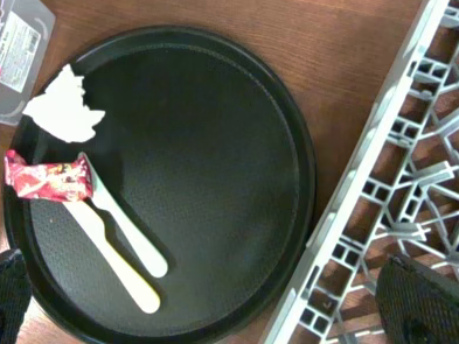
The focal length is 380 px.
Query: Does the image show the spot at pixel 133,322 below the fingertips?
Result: yes
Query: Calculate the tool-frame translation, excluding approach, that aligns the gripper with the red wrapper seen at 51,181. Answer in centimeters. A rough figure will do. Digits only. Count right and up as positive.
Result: -17, -16
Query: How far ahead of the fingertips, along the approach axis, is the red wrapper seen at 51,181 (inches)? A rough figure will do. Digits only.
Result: 12
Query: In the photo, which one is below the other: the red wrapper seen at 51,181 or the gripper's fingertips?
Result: the gripper's fingertips
